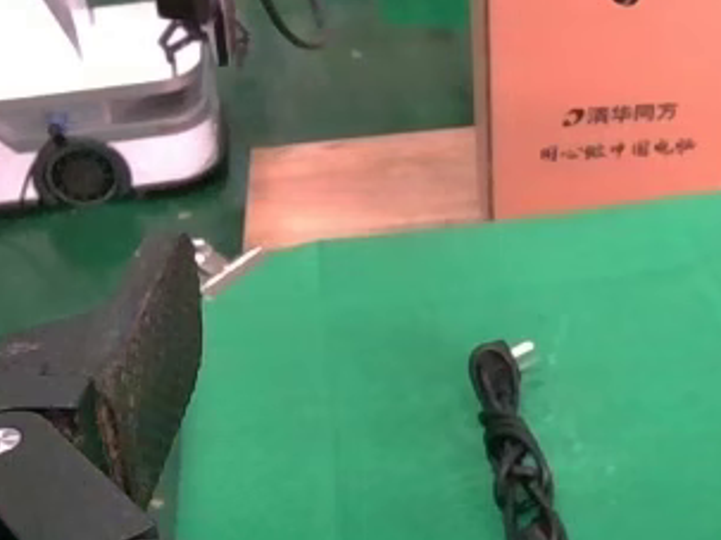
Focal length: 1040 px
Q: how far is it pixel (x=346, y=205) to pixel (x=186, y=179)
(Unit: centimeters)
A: 39.0 centimeters
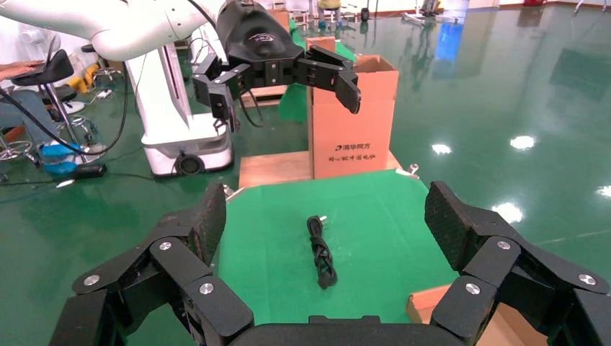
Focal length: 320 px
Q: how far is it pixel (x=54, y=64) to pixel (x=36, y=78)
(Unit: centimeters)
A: 14.9 centimeters
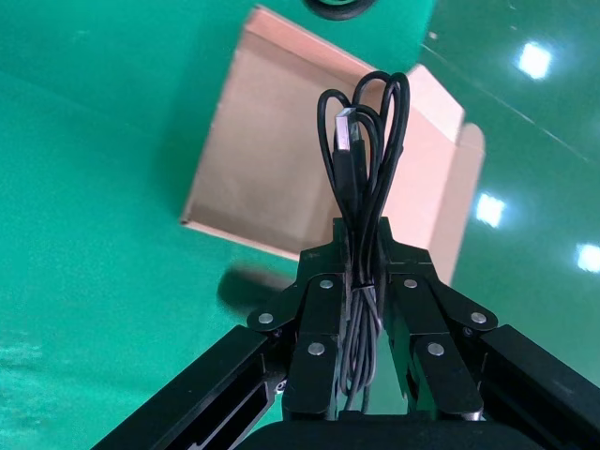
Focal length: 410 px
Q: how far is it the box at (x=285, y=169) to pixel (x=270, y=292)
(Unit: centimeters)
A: 14.9 centimeters
